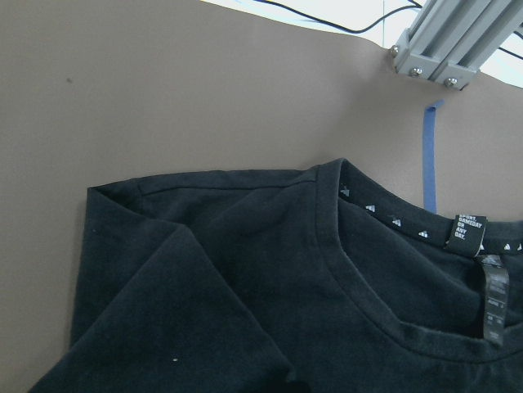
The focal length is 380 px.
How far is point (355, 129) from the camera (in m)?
0.300
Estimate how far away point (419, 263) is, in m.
0.255
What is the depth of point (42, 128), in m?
0.257
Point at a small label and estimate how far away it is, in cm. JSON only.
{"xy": [467, 232], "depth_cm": 26.9}
